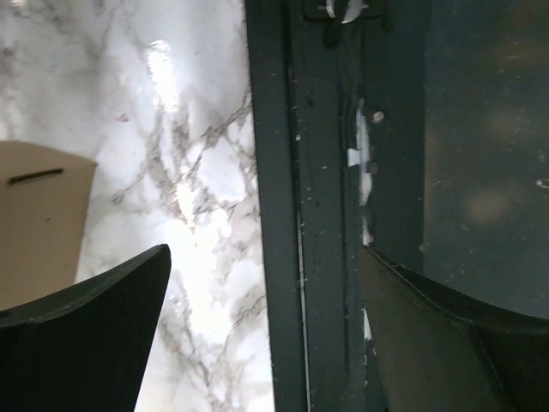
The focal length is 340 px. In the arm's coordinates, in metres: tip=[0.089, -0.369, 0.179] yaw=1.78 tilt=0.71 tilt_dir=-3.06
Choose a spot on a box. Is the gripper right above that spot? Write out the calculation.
Box: at (45, 182)
Where the gripper would land: (251, 200)
Error right in the image ~ -0.139 m
Error up in the image ~ 0.025 m
Image right, in the arm's axes = (cos(yaw), sin(yaw)) = (cos(1.78), sin(1.78)) = (-0.208, 0.978)
Image up, in the arm's axes = (-sin(yaw), cos(yaw)) = (-0.978, -0.208)
Move = error right * image right + error up * image up = -0.139 * (-0.208, 0.978) + 0.025 * (-0.978, -0.208) = (0.004, -0.141) m
Goal = tip + move = (0.089, -0.369) + (0.004, -0.141) = (0.093, -0.510) m
Distance to move = sqrt(0.004**2 + (-0.141)**2) = 0.141 m
Lined up (within 0.02 m)? 0.141 >= 0.02, so no
